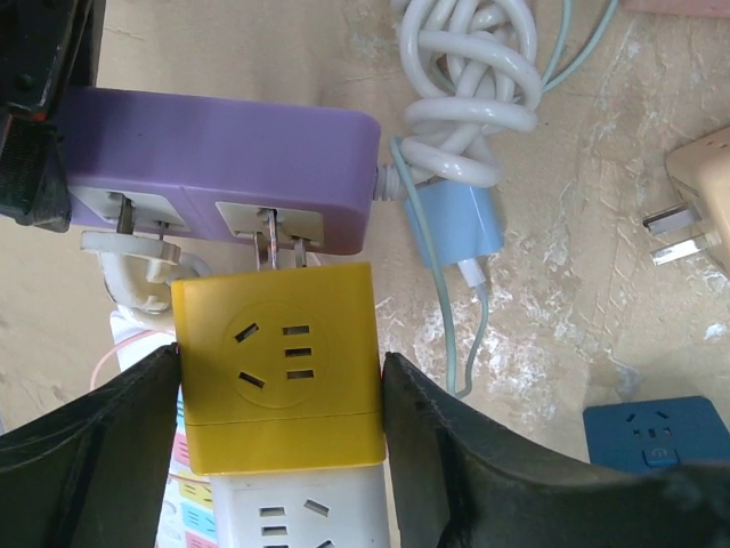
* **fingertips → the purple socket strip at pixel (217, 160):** 6.1 cm
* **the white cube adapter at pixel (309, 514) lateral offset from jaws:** Right by 0.8 cm
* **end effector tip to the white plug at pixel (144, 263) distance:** 5.6 cm
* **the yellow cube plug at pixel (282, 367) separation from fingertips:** 1.8 cm
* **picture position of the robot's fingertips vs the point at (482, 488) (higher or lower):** Higher
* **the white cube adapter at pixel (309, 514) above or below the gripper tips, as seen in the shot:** Below
